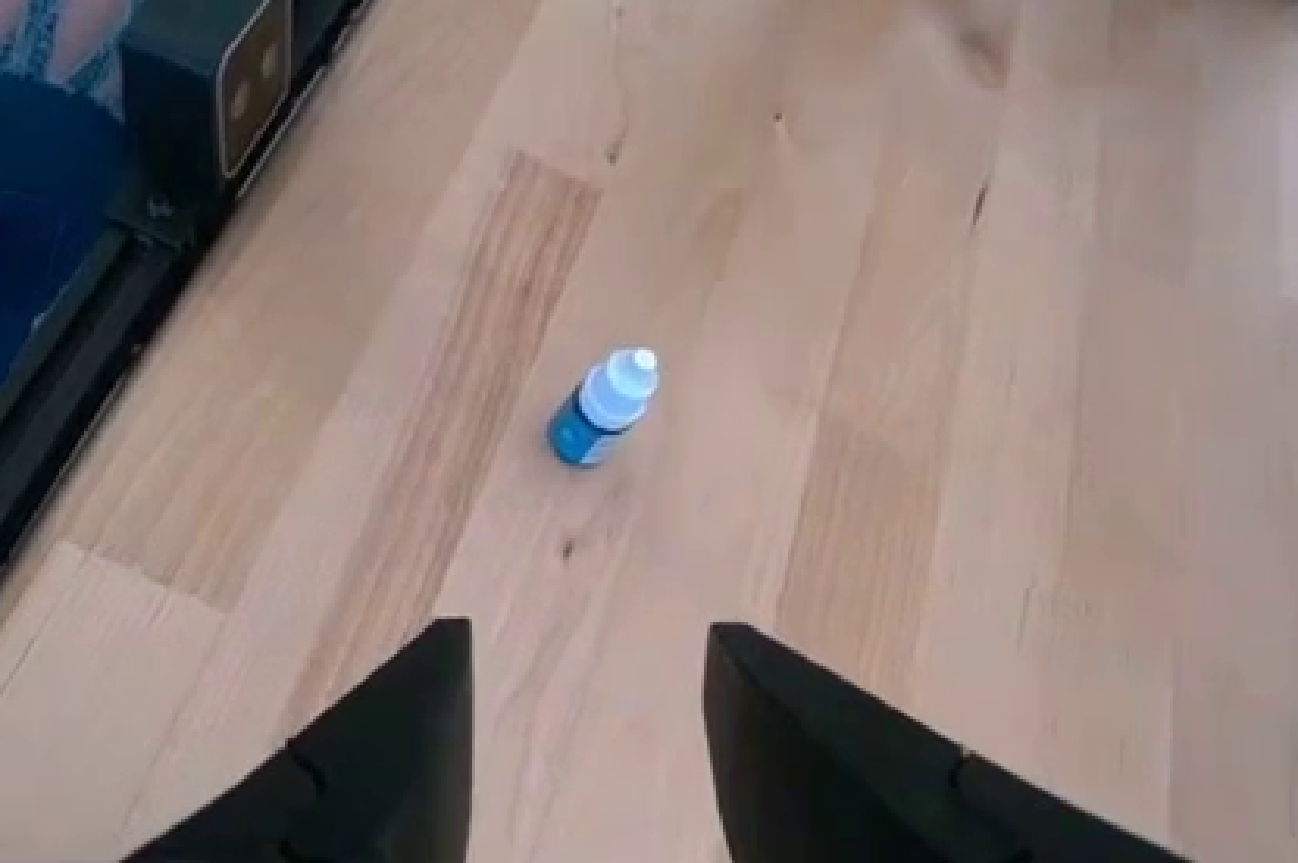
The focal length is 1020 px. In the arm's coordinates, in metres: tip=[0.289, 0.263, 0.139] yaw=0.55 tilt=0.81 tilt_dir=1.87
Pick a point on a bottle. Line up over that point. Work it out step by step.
Bottle: pixel (602, 408)
Going straight down, the gripper lands at: (389, 819)
Error right in the picture ≈ 0.047 m
Error up in the picture ≈ 0.103 m
Picture right, in the arm's axes = (cos(yaw), sin(yaw)) = (cos(0.55), sin(0.55)) = (0.853, 0.523)
Picture up, in the arm's axes = (-sin(yaw), cos(yaw)) = (-0.523, 0.853)
Move = error right × picture right + error up × picture up = 0.047 × (0.853, 0.523) + 0.103 × (-0.523, 0.853) = (-0.014, 0.112) m
New position = tip + move = (0.289, 0.263) + (-0.014, 0.112) = (0.275, 0.375) m
Distance to move = √((-0.014)² + 0.112²) = 0.113 m
Lined up to begin with (within 0.02 m)? 0.113 ≥ 0.02, so no
